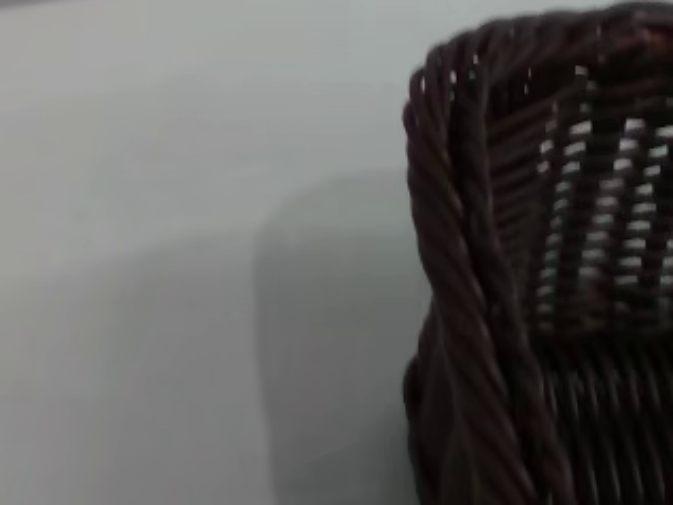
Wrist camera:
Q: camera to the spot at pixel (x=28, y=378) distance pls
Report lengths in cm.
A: About 37.7 cm from the camera.
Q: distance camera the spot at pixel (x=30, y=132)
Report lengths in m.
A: It's 0.430 m away.
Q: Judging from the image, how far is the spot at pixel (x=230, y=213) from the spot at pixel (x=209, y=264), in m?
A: Straight line: 0.022 m.
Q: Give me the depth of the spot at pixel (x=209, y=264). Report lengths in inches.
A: The depth is 16.1 in.
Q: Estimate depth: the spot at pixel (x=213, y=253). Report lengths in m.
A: Roughly 0.411 m.
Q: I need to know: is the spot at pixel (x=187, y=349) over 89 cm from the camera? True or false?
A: false
